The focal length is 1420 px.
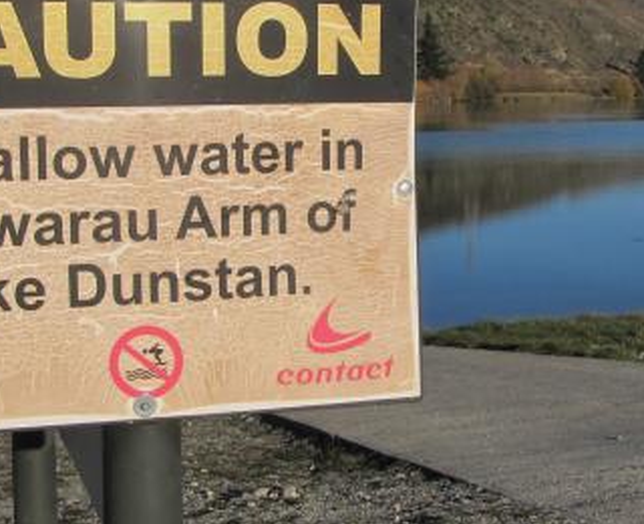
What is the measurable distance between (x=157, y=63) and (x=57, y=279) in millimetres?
322

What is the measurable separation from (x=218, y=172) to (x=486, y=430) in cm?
638

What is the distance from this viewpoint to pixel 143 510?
1911mm

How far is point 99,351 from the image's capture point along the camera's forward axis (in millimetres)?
1947

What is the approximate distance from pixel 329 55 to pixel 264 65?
3.8 inches

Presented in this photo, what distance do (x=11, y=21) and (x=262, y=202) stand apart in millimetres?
419

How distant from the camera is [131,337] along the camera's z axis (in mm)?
1960

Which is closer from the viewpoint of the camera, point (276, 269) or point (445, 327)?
point (276, 269)

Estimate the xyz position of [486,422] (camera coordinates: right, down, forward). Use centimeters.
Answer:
(98, 95, 842)

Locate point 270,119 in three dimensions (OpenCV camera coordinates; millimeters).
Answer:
(-72, -198, 1976)

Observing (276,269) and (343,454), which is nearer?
(276,269)

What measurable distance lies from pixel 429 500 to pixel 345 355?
15.1 ft

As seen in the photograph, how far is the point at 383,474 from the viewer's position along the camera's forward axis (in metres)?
7.15

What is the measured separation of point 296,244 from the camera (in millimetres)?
2016

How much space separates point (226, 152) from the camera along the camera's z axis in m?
1.96

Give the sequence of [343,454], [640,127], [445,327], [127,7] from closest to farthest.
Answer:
[127,7]
[343,454]
[445,327]
[640,127]

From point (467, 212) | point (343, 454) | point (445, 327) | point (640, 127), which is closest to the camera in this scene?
point (343, 454)

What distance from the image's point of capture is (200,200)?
1.96 meters

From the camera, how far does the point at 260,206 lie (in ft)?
6.53

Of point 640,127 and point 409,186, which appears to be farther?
point 640,127

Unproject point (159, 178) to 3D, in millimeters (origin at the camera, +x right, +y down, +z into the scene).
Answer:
(-221, -114, 1940)

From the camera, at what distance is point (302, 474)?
23.9ft

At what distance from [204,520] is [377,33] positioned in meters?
4.62
